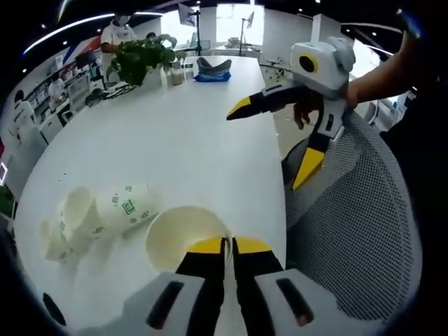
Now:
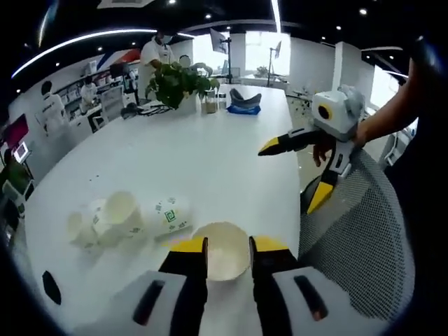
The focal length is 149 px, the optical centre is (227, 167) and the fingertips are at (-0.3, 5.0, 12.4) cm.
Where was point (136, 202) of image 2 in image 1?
[91, 197]
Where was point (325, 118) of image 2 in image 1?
[309, 71]
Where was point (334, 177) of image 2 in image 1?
[325, 142]
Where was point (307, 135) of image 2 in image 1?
[286, 92]
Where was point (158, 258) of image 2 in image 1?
[129, 258]
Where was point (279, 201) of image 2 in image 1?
[257, 174]
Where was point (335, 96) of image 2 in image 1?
[321, 47]
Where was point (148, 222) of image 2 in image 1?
[107, 219]
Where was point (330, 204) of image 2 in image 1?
[320, 173]
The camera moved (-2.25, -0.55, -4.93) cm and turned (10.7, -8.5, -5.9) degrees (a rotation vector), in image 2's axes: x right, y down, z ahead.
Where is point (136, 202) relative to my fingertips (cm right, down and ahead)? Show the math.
Match in image 1: (91, 197)
Lens distortion: too large to triangulate
Estimated depth ≈ 20.3 cm
Right of the camera ≈ -14.6 cm
Down from the camera ≈ 5.6 cm
Offset = (right, down, depth) - fingertips = (-14.6, 5.6, 20.3) - (-0.3, 5.0, 12.4) = (-14.3, 0.6, 7.9) cm
Between the fingers? no
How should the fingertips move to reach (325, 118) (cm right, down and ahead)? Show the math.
Match in image 1: (309, 71)
Lens distortion: too large to triangulate
Estimated depth ≈ 18.2 cm
Right of the camera ≈ 15.2 cm
Down from the camera ≈ -7.5 cm
Offset = (right, down, depth) - fingertips = (15.2, -7.5, 18.2) - (-0.3, 5.0, 12.4) = (15.5, -12.5, 5.8) cm
Between the fingers? no
